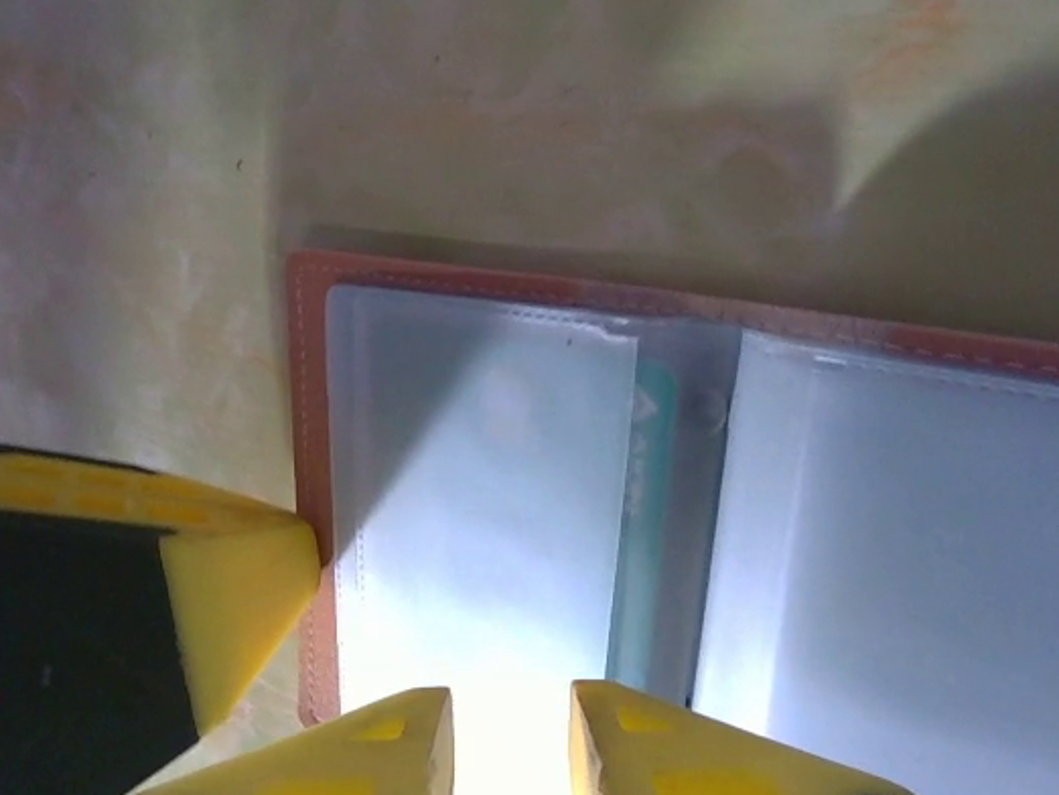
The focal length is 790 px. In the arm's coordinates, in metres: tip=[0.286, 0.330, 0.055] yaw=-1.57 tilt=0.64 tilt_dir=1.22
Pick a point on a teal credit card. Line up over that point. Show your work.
Teal credit card: pixel (662, 516)
Going straight down, the gripper lands at: (635, 610)
Error right in the picture ≈ 0.004 m
Error up in the picture ≈ 0.015 m
Picture right, in the arm's axes = (cos(yaw), sin(yaw)) = (cos(-1.57), sin(-1.57)) = (0.001, -1.000)
Picture up, in the arm's axes = (-sin(yaw), cos(yaw)) = (1.000, 0.001)
Move = error right * picture right + error up * picture up = 0.004 * (0.001, -1.000) + 0.015 * (1.000, 0.001) = (0.015, -0.004) m
Target = tip + move = (0.286, 0.330) + (0.015, -0.004) = (0.301, 0.326) m
Distance to move = sqrt(0.015^2 + (-0.004)^2) = 0.016 m
Lined up before moving (within 0.02 m)? 0.016 < 0.02, so yes
